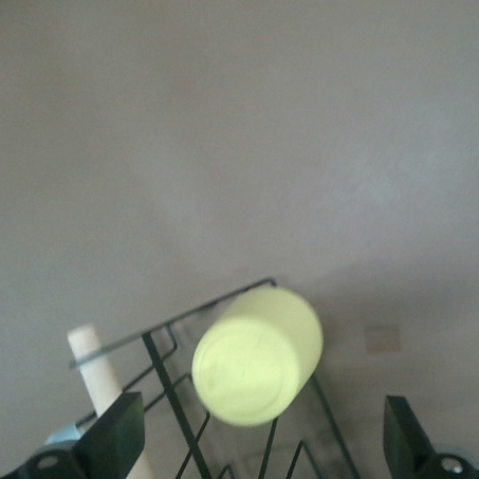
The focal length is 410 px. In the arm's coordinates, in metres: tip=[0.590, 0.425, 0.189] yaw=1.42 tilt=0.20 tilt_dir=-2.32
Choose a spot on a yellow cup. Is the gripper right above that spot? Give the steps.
Yellow cup: pixel (257, 355)
Where the gripper would land: (284, 376)
Error right in the picture ≈ -0.014 m
Error up in the picture ≈ 0.010 m
Picture right, in the arm's axes = (cos(yaw), sin(yaw)) = (cos(1.42), sin(1.42)) = (0.150, 0.989)
Picture up, in the arm's axes = (-sin(yaw), cos(yaw)) = (-0.989, 0.150)
Move = error right × picture right + error up × picture up = -0.014 × (0.150, 0.989) + 0.010 × (-0.989, 0.150) = (-0.012, -0.012) m
Target = tip + move = (0.590, 0.425) + (-0.012, -0.012) = (0.578, 0.413) m
Length of the move = √((-0.012)² + (-0.012)²) = 0.017 m
Lined up (within 0.02 m)? 0.017 < 0.02, so yes
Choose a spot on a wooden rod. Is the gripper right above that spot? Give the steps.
Wooden rod: pixel (102, 379)
Where the gripper would land: (284, 376)
Error right in the picture ≈ -0.082 m
Error up in the picture ≈ 0.004 m
Picture right, in the arm's axes = (cos(yaw), sin(yaw)) = (cos(1.42), sin(1.42)) = (0.150, 0.989)
Picture up, in the arm's axes = (-sin(yaw), cos(yaw)) = (-0.989, 0.150)
Move = error right × picture right + error up × picture up = -0.082 × (0.150, 0.989) + 0.004 × (-0.989, 0.150) = (-0.016, -0.080) m
Target = tip + move = (0.590, 0.425) + (-0.016, -0.080) = (0.574, 0.345) m
Length of the move = √((-0.016)² + (-0.080)²) = 0.082 m
Lined up (within 0.02 m)? 0.082 ≥ 0.02, so no
